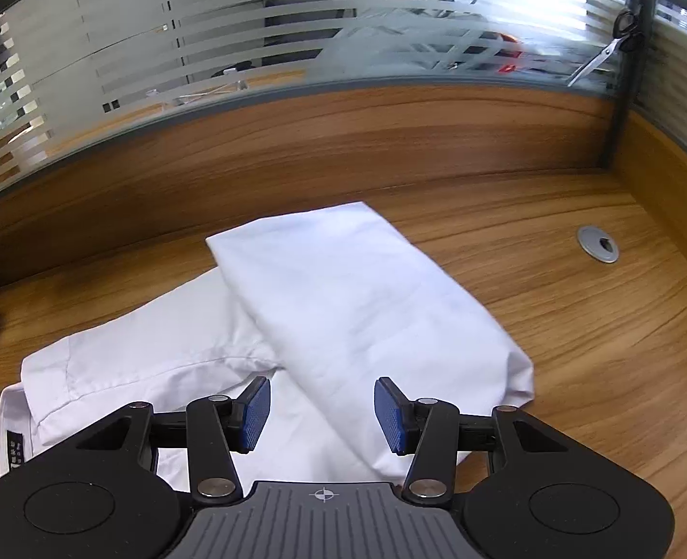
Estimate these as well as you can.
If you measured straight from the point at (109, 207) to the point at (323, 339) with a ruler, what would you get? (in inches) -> Just about 11.0 in.
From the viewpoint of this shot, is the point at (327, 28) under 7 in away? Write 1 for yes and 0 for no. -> 0
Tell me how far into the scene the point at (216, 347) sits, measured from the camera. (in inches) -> Approximately 9.9 in.
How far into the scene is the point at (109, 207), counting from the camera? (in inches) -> 12.8 in or so.
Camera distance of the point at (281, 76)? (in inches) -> Estimated at 12.1 in.
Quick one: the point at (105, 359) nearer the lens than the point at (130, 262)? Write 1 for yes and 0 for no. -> 1
